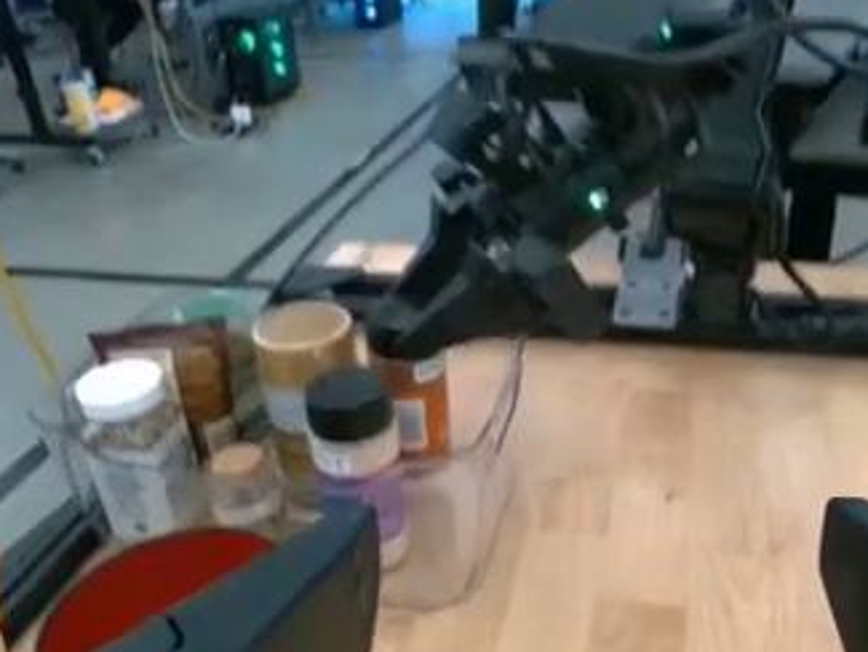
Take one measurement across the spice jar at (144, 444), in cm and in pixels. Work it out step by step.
Actual size: about 5.3 cm
Endpoints: (90, 459), (188, 433)
Size in the image = sqrt((188 - 90)^2 + (459 - 433)^2) = 101 px
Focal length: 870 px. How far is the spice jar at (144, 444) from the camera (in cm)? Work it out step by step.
Depth = focal length * actual size / size in the image = 870 * 5.3 / 101 = 45.7 cm
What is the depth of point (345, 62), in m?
5.285
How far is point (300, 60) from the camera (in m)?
5.391
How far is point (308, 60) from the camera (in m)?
5.392
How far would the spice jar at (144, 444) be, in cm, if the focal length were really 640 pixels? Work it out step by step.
Depth = focal length * actual size / size in the image = 640 * 5.3 / 101 = 33.6 cm
